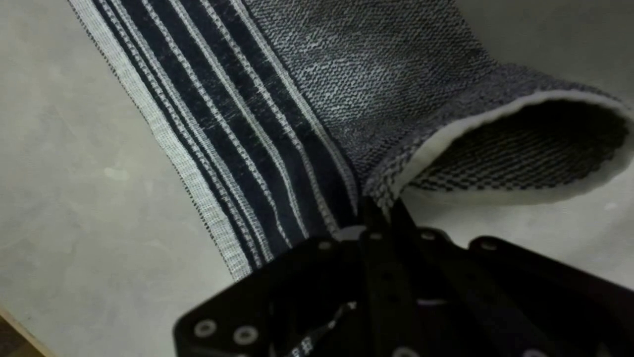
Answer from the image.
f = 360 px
the spot at pixel [373, 97] compared to the spot at pixel [121, 103], nearer: the spot at pixel [373, 97]
distance from camera to the spot at pixel [164, 242]: 30.2 centimeters
camera-to-spot at pixel [40, 182] distance: 30.5 centimeters
closer to camera (the spot at pixel [319, 31] vs the spot at pixel [57, 145]): the spot at pixel [319, 31]
the spot at pixel [373, 61] observed depth: 25.5 centimeters
Euclidean distance the spot at pixel [319, 31] to the spot at pixel [121, 103]: 17.3 centimeters
the spot at pixel [40, 182] to the spot at pixel [57, 145] straight line: 3.5 centimeters
